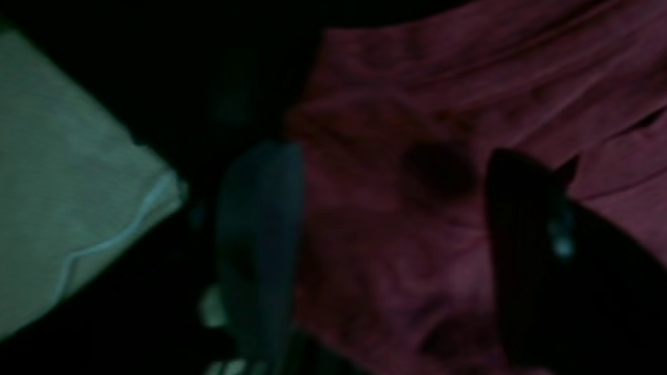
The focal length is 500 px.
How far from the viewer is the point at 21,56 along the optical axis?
947mm

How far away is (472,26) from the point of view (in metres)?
0.13

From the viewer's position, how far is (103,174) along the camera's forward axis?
3.258 ft

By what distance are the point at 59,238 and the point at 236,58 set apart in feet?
3.31

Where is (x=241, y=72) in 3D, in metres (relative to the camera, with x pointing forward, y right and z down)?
(0.162, -0.028, -0.035)

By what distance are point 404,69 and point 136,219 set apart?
37.86 inches

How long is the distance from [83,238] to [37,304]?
7.19 inches

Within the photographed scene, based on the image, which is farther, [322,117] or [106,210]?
[106,210]

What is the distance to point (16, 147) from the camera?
0.99m

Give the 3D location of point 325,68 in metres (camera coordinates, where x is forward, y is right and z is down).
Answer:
(0.152, -0.002, -0.035)

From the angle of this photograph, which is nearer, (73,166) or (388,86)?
(388,86)

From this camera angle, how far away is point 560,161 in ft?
0.45

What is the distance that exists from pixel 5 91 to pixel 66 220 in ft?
0.81

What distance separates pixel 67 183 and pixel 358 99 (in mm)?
996

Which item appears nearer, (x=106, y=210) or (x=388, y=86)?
(x=388, y=86)

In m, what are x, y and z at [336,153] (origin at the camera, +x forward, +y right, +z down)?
(0.142, 0.001, -0.009)

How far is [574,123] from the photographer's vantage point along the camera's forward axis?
13.4 centimetres

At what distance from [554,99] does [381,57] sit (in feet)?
0.16

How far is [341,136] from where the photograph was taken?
142 mm

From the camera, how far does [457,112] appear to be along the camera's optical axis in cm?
13.7

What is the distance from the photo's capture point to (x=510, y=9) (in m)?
0.13
